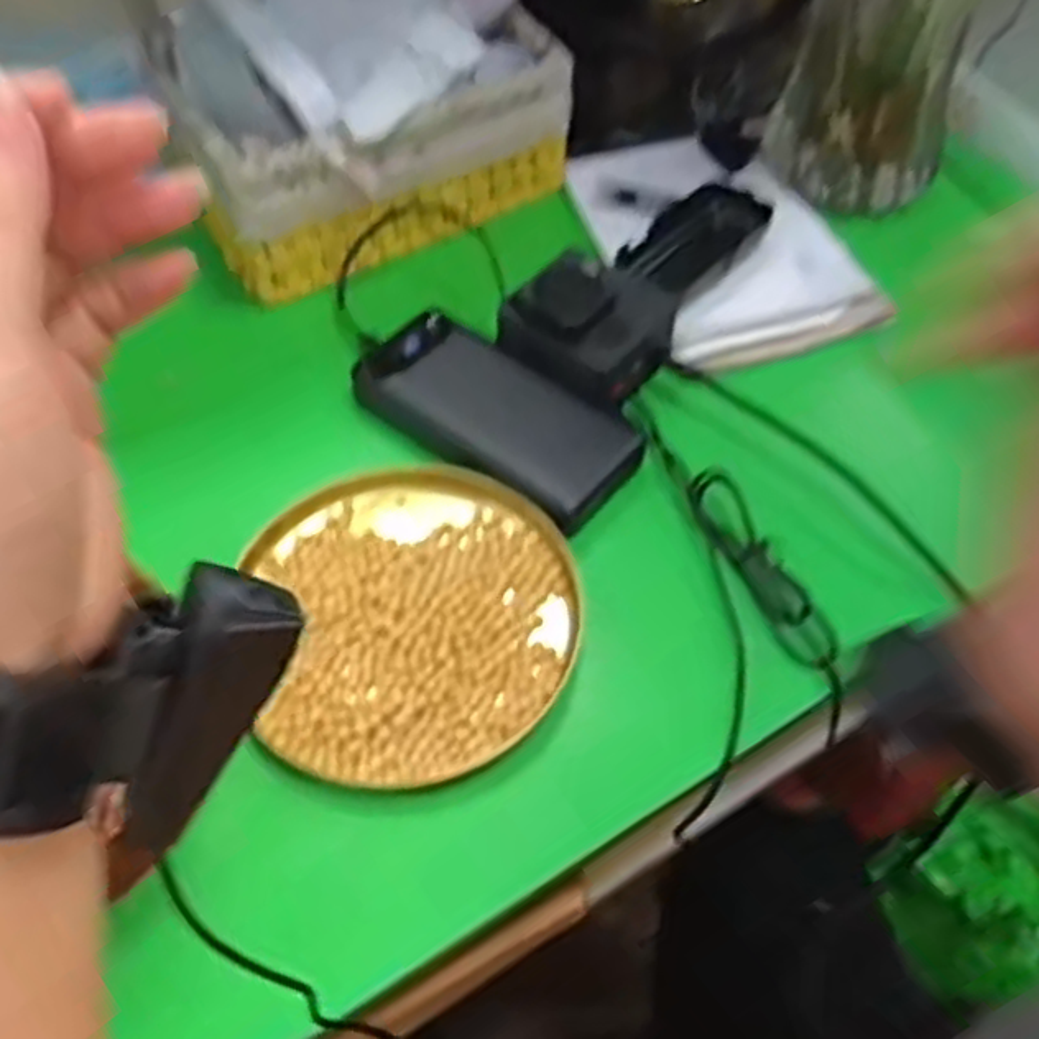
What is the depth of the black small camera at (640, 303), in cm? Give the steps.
Endpoints: (722, 183), (569, 391)
True size ≈ 14.9 cm
Size in the image = √((722 − 569)² + (391 − 183)²) = 258 px
Focal length ≈ 1030 px
Depth = focal length × true size / size in the image = 1030 × 14.9 / 258 = 59.5 cm
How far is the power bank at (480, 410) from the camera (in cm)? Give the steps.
Endpoints: (380, 343), (618, 489)
True size ≈ 15.0 cm
Size in the image = √((618 − 380)² + (489 − 343)²) = 279 px
Depth = focal length × true size / size in the image = 1030 × 15.0 / 279 = 55.4 cm
